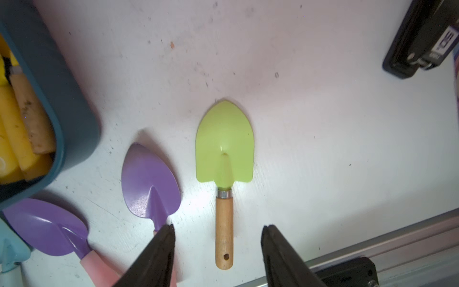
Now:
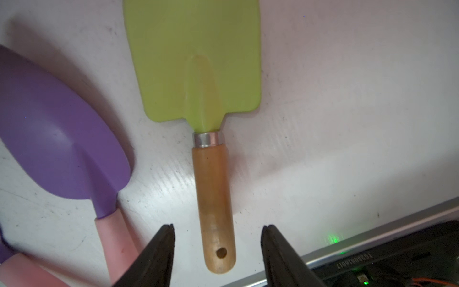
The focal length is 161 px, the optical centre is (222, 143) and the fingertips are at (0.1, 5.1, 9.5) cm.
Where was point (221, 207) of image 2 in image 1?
[229, 230]
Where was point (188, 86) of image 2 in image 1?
[219, 168]
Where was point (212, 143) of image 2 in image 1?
[227, 196]
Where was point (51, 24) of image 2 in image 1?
[160, 133]
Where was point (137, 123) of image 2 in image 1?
[188, 179]
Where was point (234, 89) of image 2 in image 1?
[240, 171]
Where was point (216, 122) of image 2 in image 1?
[229, 185]
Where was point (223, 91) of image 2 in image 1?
[235, 171]
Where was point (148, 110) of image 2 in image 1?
[197, 176]
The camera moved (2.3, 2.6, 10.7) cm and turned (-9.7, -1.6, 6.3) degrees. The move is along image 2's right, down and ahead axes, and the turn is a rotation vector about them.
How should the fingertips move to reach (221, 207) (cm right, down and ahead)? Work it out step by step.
Match in image 1: (229, 230)
Lens distortion: small
Corrected for the turn = (229, 230) rotated by (9.7, 1.6, -6.3) degrees = (240, 196)
Parallax in x = 240 - 221 = 19 px
Pixels from centre = 240 - 222 = 18 px
Depth = (focal length * move right - pixels from centre * move ahead) / parallax = (161 * 2.3 - 18 * 10.7) / 19 = (370.3 - 192.6) / 19 = 177.7 / 19 = 9.4 cm
Right of the camera: about -0.1 cm
Down from the camera: about 3.5 cm
Offset = (right, down, depth) - fingertips = (-0.1, 3.5, 9.4) - (0.1, 5.1, 9.5) = (-0.2, -1.6, -0.1) cm
Between the fingers? maybe
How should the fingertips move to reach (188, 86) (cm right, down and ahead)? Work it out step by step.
Match in image 1: (219, 168)
Lens distortion: small, but non-square pixels can throw off triangulation
Depth: about 9.5 cm
Right of the camera: about -2.0 cm
Down from the camera: about -3.1 cm
Offset = (right, down, depth) - fingertips = (-2.0, -3.1, 9.5) - (0.1, 5.1, 9.5) = (-2.1, -8.2, 0.0) cm
Between the fingers? no
